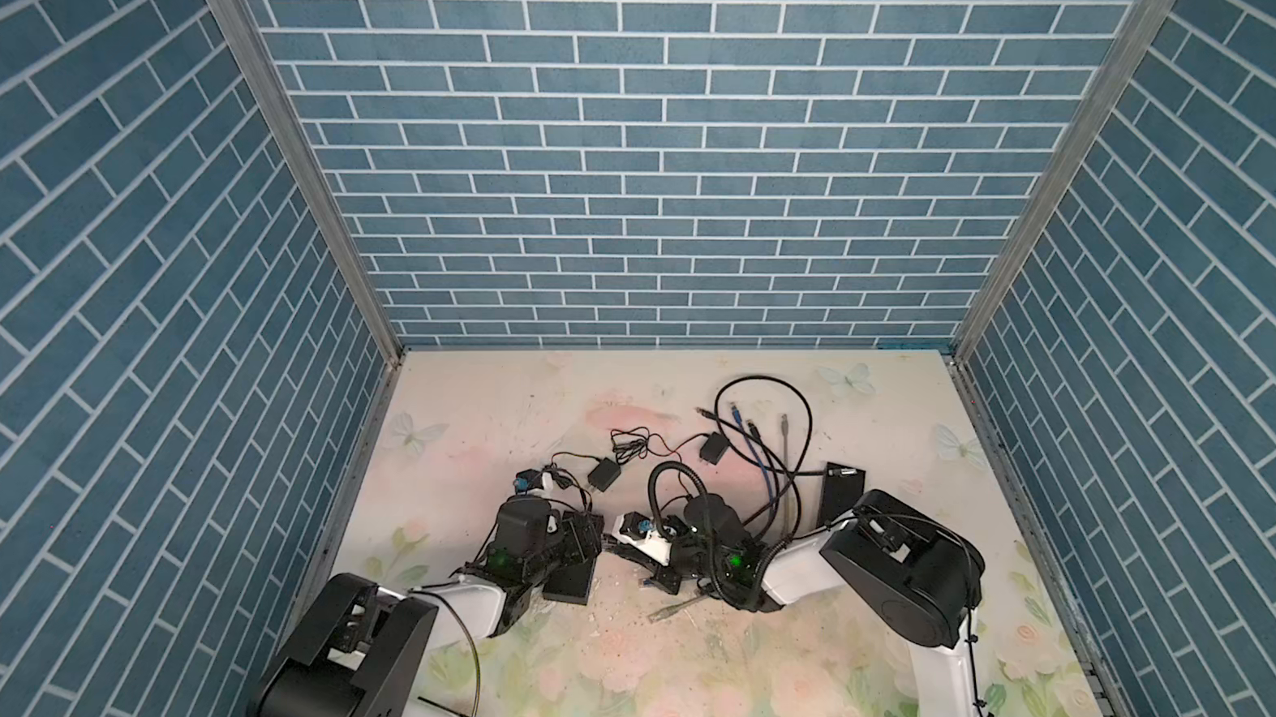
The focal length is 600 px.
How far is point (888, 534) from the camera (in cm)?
60.1
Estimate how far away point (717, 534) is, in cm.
75.4
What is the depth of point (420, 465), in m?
1.063
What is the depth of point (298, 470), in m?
0.952
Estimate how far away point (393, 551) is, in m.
0.957
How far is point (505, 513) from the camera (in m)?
0.724
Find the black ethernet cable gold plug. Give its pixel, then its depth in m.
(717, 418), 1.116 m
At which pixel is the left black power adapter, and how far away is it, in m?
(607, 473), 1.030 m
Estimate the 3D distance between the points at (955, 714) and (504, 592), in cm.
48.9
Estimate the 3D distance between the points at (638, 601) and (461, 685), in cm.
27.0
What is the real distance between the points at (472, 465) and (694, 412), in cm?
41.9
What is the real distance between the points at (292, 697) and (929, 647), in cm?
52.1
